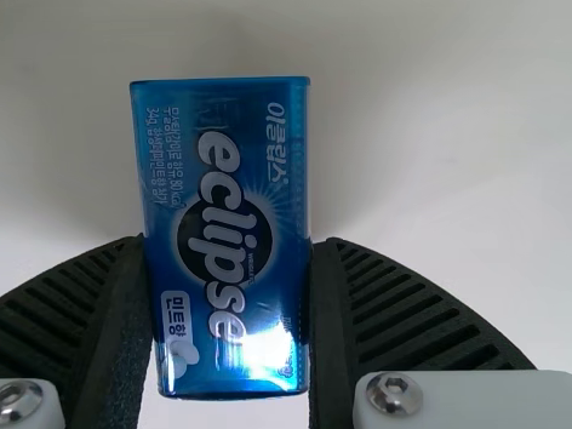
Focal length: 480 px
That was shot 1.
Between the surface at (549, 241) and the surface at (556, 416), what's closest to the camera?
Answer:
the surface at (556, 416)
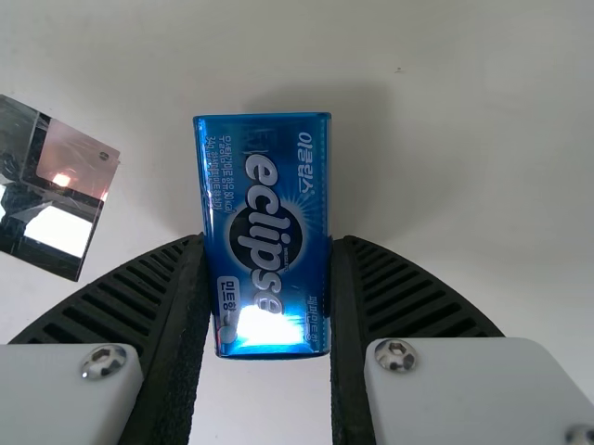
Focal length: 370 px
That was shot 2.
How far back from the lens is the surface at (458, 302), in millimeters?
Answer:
82 mm
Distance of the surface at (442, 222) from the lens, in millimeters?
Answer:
137 mm
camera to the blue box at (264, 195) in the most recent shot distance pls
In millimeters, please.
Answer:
101 mm
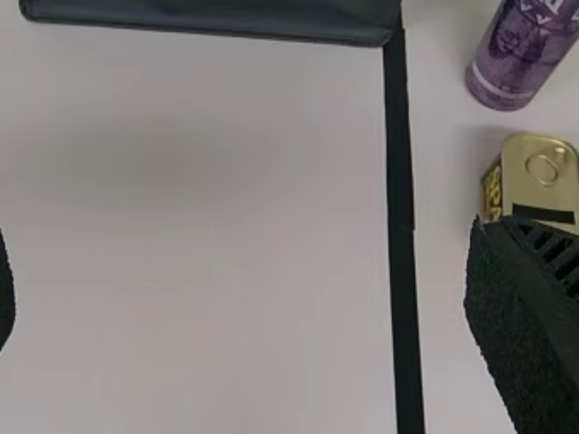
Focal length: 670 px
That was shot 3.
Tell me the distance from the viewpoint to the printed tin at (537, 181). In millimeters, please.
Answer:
447 mm
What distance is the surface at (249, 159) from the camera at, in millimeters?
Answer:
487 mm
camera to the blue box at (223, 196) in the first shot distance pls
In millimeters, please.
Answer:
102 mm
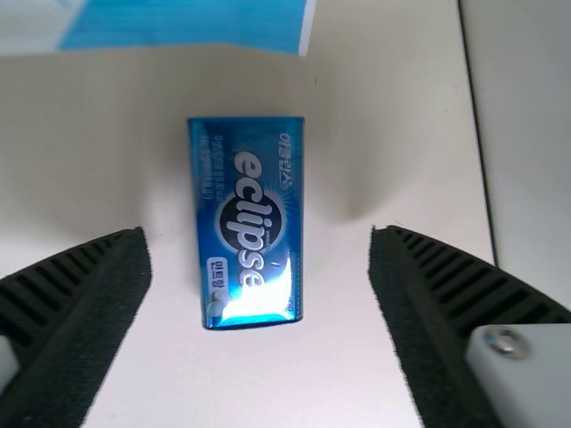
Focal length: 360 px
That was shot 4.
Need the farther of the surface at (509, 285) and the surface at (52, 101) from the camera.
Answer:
the surface at (52, 101)
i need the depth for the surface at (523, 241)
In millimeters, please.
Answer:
153 mm
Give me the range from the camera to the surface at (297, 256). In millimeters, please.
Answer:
127 mm
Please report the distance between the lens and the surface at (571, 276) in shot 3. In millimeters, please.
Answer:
94 mm
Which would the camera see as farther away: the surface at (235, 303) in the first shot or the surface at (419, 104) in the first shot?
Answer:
the surface at (419, 104) in the first shot
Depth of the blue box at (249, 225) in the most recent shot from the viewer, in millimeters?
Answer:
120 mm
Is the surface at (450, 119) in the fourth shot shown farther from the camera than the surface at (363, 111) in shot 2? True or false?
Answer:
true
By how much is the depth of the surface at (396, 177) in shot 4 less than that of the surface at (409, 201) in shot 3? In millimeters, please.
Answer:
334 mm
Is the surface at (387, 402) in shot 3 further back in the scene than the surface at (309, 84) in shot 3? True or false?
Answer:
false
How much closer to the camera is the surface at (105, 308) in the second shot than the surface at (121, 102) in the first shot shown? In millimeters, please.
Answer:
52 mm
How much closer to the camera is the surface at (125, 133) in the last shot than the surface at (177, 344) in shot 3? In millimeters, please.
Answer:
302 mm
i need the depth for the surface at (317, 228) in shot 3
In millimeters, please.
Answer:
469 mm
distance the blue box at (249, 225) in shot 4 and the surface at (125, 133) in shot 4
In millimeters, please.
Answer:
57 mm
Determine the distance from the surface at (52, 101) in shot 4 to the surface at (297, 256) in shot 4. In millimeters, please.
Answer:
101 mm
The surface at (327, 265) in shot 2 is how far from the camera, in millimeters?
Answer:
107 mm
